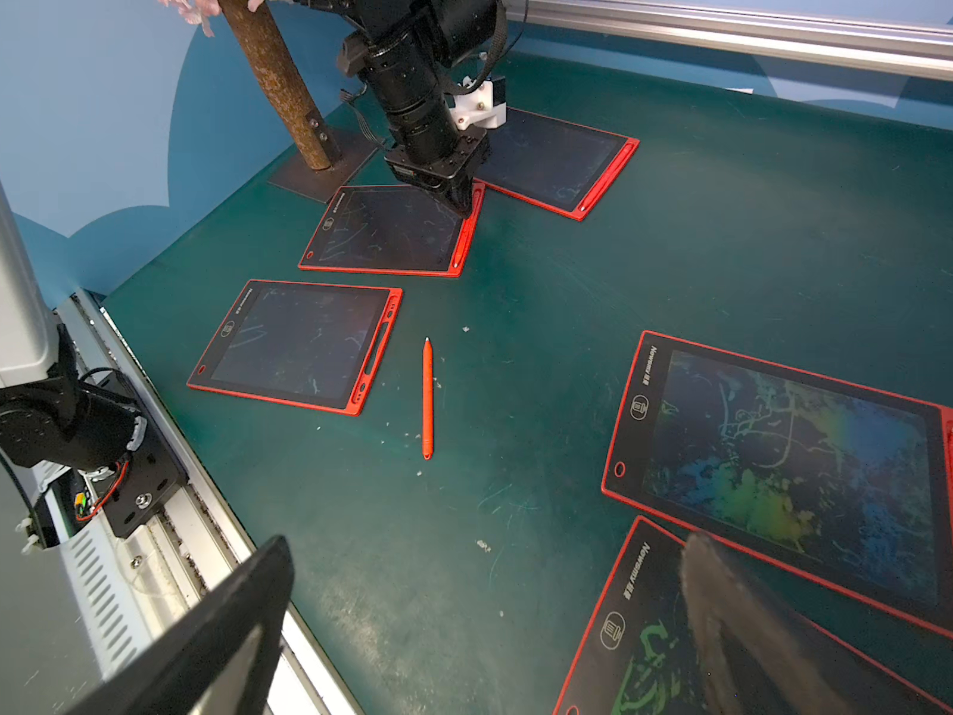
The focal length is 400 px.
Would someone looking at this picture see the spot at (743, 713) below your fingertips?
Yes.
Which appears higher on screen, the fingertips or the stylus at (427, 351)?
The stylus at (427, 351).
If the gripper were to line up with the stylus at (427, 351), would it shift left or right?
Left.
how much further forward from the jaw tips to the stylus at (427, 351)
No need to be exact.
Around 12in.
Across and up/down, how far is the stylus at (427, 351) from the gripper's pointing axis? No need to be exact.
2in to the left / 4in down.
